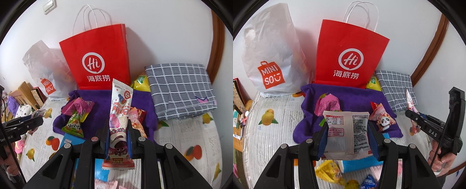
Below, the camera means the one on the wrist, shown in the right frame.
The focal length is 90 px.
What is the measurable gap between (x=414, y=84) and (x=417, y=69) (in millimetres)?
133

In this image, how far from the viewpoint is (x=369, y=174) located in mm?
191

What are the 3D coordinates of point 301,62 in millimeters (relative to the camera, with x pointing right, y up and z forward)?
(-151, 127, 248)

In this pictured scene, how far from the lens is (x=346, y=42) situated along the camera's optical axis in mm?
222

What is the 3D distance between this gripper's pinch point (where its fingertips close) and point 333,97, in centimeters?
15.1

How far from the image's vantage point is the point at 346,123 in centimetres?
10.5

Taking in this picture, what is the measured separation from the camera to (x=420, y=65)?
46.6 cm

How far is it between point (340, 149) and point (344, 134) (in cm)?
1.8

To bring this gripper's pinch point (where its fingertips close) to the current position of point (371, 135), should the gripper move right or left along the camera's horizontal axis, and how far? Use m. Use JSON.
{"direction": "right", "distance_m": 0.026}

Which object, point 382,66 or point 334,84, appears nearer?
point 334,84

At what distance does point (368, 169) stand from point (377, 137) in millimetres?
214

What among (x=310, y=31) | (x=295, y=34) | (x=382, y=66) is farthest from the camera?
(x=382, y=66)

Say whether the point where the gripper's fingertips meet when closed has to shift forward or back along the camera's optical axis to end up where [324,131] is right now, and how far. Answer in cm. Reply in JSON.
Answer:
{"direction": "back", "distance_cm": 4.2}

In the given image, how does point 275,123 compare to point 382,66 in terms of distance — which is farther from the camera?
point 382,66

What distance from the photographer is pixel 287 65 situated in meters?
0.196

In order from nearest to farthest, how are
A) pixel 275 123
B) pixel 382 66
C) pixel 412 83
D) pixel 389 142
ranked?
pixel 389 142
pixel 275 123
pixel 382 66
pixel 412 83

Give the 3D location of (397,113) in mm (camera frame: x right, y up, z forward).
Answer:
(251, -62, 402)

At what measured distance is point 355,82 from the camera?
0.357 m

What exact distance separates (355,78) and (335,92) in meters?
0.096

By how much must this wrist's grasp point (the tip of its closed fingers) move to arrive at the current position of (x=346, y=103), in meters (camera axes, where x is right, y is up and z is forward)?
(-0.003, 0.025, 0.216)

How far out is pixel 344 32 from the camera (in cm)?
19.8

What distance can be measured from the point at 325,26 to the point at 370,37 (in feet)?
0.450

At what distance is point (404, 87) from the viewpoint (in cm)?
49.8

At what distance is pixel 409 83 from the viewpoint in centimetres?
52.5

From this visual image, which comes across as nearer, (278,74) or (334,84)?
(278,74)

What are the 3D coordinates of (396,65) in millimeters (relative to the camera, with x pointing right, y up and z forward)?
(309, 221, 473)

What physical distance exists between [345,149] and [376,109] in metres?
0.267
